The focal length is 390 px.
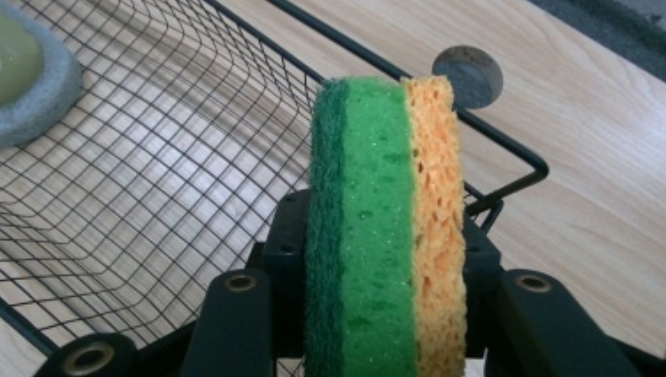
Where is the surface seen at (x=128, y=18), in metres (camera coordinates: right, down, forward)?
(-0.137, -0.114, 0.259)

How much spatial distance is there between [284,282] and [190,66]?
0.709 ft

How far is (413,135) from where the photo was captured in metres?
0.069

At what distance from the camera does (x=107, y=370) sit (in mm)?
54

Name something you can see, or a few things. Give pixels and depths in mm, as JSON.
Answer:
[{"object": "round grey cap", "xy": [468, 73], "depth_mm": 279}]

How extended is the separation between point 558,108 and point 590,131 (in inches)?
1.00

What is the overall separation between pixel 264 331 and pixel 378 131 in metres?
0.039

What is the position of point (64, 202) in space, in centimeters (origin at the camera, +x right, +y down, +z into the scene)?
(-15.5, 0.8, 22.1)

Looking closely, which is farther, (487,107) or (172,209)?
(487,107)

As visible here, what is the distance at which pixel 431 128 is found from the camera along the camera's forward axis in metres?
0.070

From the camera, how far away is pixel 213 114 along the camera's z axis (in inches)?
9.56

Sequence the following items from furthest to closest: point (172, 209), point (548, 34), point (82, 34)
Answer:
point (548, 34)
point (82, 34)
point (172, 209)

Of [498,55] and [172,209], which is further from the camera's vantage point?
[498,55]

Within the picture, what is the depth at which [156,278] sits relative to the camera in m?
0.212

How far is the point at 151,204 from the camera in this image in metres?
0.224

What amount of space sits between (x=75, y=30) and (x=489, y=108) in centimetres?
28.0

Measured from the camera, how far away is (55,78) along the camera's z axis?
22.3 centimetres

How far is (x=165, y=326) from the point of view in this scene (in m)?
0.205
